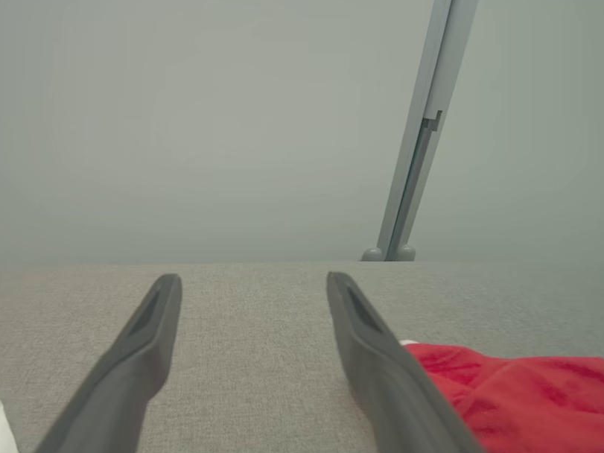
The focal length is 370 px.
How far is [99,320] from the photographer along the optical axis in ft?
0.934

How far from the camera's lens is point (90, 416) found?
0.185ft

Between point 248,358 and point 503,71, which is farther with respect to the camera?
point 503,71

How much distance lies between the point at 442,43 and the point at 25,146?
0.680m

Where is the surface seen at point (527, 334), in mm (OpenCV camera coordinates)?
(195, 94, 328)

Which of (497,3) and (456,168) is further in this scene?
(456,168)

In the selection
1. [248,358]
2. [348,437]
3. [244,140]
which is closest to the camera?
[348,437]

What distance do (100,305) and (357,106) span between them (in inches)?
19.84

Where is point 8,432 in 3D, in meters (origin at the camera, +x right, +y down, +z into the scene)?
(-0.159, 0.112, 0.170)

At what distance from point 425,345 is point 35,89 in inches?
23.74

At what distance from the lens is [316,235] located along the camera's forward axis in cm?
72.0

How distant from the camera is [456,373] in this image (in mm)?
217

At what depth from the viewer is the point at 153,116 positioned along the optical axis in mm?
560

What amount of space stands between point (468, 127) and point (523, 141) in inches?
4.75

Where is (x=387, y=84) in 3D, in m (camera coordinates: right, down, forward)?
(0.138, -0.230, 0.633)

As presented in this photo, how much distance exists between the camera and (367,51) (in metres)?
0.603

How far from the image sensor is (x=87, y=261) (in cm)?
62.3

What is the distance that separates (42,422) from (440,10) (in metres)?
0.714

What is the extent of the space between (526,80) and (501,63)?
0.061m

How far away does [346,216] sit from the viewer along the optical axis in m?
0.720

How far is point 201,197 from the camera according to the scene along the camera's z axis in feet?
2.073

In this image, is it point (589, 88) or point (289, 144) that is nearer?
point (289, 144)

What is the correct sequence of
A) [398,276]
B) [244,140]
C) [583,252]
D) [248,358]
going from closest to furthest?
[248,358] < [398,276] < [244,140] < [583,252]
